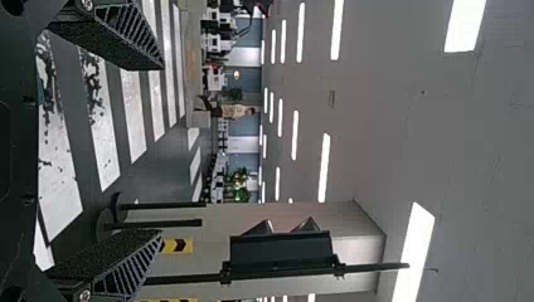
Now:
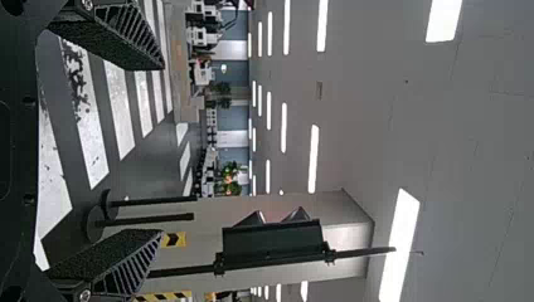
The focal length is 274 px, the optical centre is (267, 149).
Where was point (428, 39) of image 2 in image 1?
[447, 49]
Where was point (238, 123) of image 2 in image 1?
[249, 130]
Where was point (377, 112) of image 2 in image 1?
[391, 123]
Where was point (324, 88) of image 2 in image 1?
[337, 97]
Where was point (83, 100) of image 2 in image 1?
[98, 103]
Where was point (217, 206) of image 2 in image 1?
[225, 213]
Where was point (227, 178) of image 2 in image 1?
[236, 183]
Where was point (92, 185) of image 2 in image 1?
[103, 188]
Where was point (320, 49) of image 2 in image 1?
[334, 57]
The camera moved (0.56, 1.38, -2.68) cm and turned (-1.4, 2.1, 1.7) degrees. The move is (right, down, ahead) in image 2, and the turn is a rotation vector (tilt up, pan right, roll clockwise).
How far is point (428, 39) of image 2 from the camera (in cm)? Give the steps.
In image 1: (447, 49)
Lens distortion: small
Without the rotation = (447, 49) rotated by (1.4, -2.1, -1.7) degrees = (431, 39)
Disparity in x = 431 − 428 = 3 px, too small to triangulate
Depth ≈ 195.4 cm
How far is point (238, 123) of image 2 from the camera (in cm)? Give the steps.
In image 1: (249, 130)
Lens distortion: small
Without the rotation = (249, 130) rotated by (1.4, -2.1, -1.7) degrees = (238, 124)
Disparity in y = 124 − 123 = 1 px, too small to triangulate
Depth ≈ 1510.6 cm
